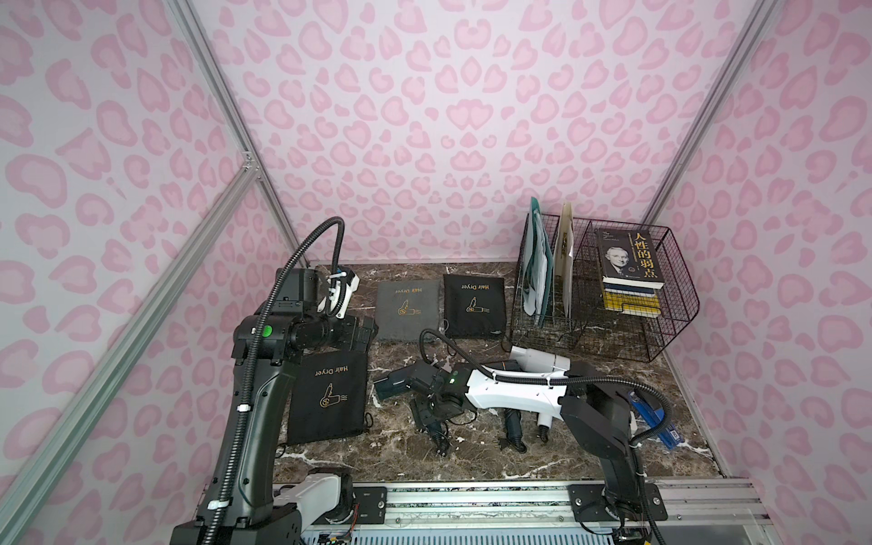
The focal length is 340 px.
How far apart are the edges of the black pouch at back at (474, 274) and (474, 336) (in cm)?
22.9
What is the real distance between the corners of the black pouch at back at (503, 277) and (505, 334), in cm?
23.6
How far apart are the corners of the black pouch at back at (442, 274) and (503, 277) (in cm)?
21.1
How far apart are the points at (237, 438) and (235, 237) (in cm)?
68.6
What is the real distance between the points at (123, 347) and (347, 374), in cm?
48.4
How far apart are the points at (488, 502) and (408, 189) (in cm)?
87.0
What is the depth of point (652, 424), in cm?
85.9
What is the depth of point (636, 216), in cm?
113.8
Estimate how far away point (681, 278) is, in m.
0.89
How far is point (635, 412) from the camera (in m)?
0.88
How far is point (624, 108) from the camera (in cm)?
87.6
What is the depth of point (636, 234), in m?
0.98
